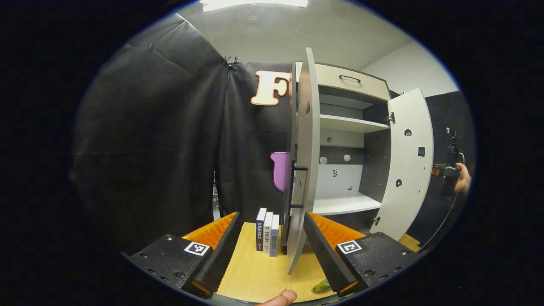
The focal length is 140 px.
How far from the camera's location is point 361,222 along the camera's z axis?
1.918 ft

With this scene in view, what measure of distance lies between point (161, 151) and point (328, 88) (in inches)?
28.48

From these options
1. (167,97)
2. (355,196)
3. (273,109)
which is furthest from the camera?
(273,109)

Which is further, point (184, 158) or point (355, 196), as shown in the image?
point (355, 196)

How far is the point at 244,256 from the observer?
0.50 metres

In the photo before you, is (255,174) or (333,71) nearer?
(333,71)

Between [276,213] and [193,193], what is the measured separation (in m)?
0.60

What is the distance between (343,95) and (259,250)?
101.8 centimetres

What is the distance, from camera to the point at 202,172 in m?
0.61

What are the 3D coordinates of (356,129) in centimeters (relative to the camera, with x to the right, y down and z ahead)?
(48.4, -16.6, 65.4)

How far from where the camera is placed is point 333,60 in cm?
143.4

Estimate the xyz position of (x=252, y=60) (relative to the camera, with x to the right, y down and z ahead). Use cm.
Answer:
(-15.0, -83.9, 81.1)

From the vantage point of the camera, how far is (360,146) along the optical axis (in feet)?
2.40

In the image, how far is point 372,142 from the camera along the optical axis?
64.0cm

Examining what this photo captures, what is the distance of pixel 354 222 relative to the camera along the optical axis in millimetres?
613

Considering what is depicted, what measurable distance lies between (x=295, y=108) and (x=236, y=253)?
0.84 m

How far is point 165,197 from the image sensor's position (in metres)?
0.36

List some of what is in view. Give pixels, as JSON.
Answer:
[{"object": "bottle", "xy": [322, 287]}, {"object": "tabletop", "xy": [255, 272]}]
